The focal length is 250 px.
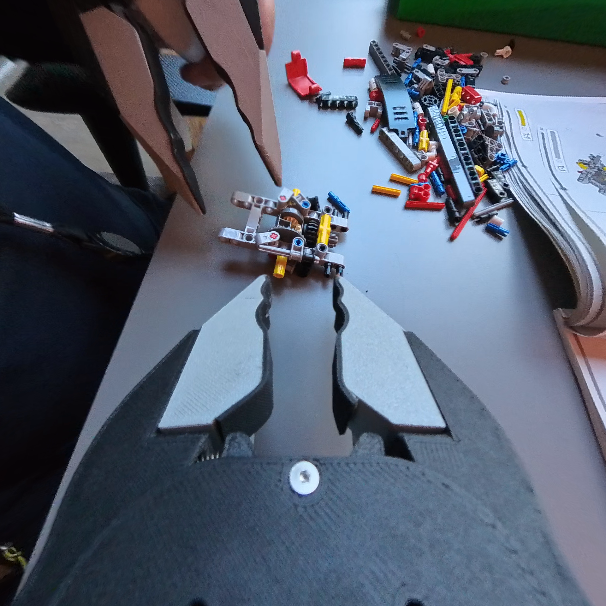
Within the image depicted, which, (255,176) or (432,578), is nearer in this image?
(432,578)

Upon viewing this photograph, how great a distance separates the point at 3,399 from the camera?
0.490 ft

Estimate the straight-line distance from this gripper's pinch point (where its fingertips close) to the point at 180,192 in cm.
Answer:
9.6

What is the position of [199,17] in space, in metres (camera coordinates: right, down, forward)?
(-0.051, -0.141, 0.125)

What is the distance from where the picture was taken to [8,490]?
190mm

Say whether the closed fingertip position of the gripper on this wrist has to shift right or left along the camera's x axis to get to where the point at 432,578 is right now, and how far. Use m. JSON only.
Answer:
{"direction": "right", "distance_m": 0.020}

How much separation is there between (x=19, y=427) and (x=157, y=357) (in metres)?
0.100

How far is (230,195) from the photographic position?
0.211 m

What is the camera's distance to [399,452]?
6.3 centimetres

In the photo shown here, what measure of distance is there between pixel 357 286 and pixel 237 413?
134 mm

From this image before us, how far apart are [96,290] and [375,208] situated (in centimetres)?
22.3

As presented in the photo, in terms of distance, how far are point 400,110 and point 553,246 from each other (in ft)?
0.574

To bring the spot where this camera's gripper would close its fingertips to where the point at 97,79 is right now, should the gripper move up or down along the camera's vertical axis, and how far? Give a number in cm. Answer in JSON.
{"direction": "up", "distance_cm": 10.5}

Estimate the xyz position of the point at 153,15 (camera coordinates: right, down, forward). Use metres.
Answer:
(-0.082, -0.157, 0.139)

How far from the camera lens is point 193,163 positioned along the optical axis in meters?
0.224

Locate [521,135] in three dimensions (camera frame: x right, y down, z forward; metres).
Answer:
(0.209, -0.160, 0.242)

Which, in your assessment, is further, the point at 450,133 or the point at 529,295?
the point at 450,133

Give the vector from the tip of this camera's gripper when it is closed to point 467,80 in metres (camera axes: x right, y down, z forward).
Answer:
(0.173, -0.219, 0.114)

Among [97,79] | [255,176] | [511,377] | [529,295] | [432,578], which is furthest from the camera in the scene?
[255,176]

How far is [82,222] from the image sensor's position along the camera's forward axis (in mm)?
188

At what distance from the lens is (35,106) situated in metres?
0.287

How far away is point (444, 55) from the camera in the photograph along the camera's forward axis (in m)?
0.285

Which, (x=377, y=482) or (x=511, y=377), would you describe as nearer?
(x=377, y=482)

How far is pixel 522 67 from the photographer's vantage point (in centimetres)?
29.2

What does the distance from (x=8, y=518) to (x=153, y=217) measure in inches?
11.47

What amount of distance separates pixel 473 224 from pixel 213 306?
211mm

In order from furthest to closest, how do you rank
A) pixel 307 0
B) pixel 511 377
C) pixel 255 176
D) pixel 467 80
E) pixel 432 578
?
1. pixel 307 0
2. pixel 467 80
3. pixel 255 176
4. pixel 511 377
5. pixel 432 578
